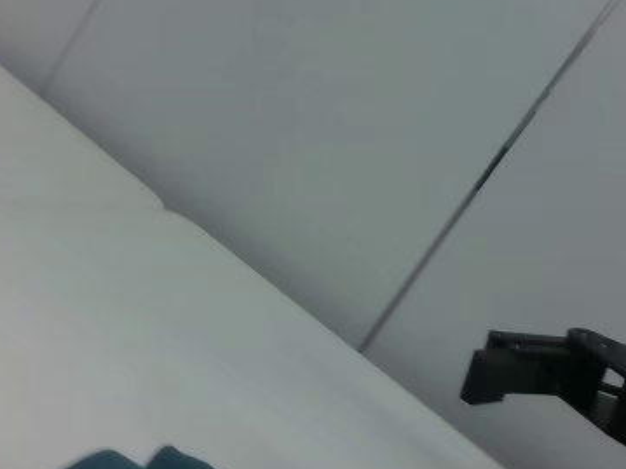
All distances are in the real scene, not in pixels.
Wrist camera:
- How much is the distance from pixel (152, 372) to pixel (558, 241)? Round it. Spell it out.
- fifteen inches
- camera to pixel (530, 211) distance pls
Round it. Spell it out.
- thirty-four inches
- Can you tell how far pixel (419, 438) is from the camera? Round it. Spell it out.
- thirty inches
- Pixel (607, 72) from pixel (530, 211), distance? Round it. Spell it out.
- five inches
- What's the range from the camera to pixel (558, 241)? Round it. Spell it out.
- thirty-three inches
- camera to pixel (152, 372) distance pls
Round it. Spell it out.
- twenty-three inches
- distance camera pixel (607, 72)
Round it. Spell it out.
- thirty-three inches
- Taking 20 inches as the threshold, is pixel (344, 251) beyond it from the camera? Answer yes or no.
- yes
